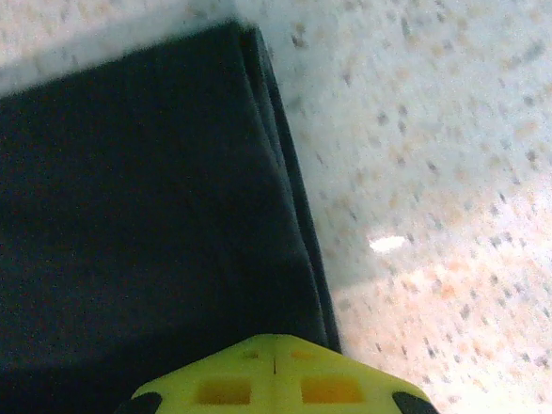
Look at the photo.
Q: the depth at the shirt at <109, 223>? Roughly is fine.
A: Roughly 0.09 metres.
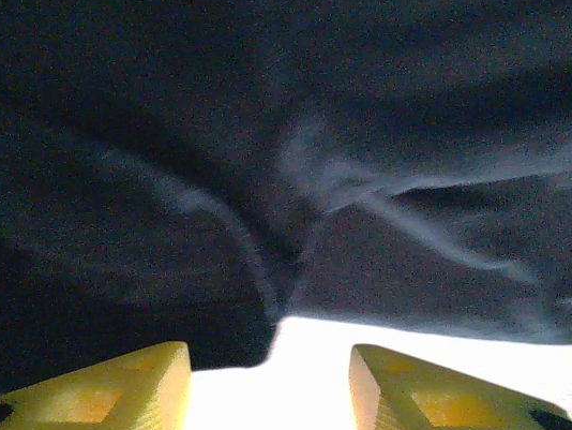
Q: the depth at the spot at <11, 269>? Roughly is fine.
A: Roughly 0.13 metres.
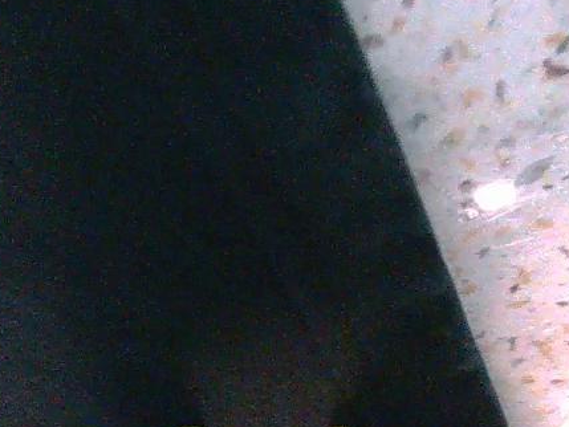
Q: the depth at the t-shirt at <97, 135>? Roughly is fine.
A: Roughly 0.07 metres.
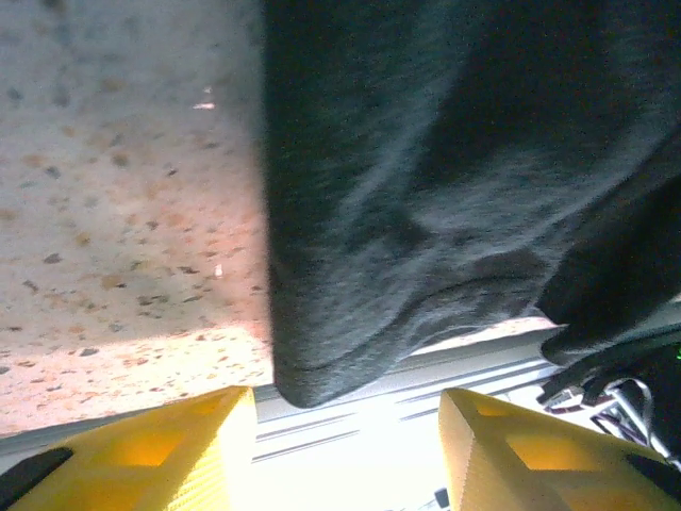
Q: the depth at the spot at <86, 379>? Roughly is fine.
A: Roughly 0.10 metres.
